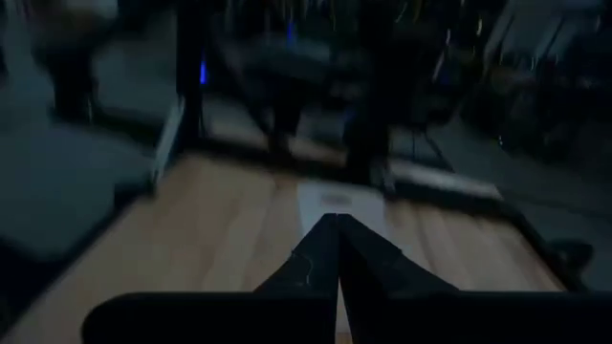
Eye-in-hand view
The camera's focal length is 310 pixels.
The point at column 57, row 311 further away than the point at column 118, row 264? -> no
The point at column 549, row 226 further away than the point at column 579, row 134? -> no
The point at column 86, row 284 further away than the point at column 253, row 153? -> no
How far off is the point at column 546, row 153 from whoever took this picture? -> 402.4 centimeters
